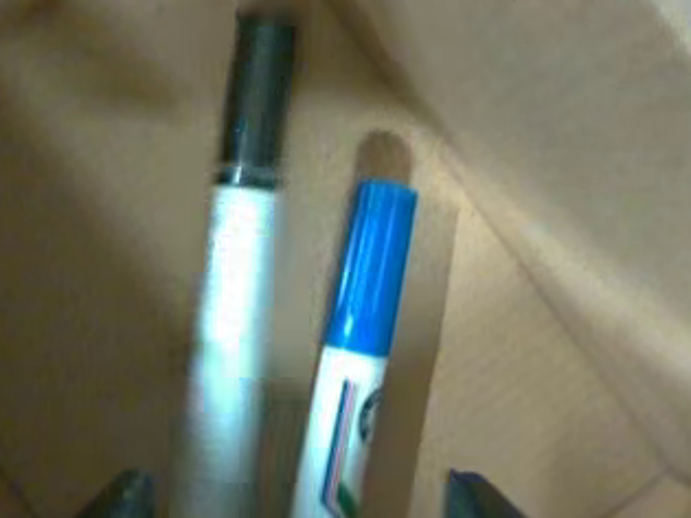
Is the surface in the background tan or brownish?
Yes, it is
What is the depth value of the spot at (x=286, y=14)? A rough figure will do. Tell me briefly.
Depth: 7 inches.
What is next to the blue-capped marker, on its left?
A black-capped pen or marker
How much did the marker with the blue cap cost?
Can't tell from the photo
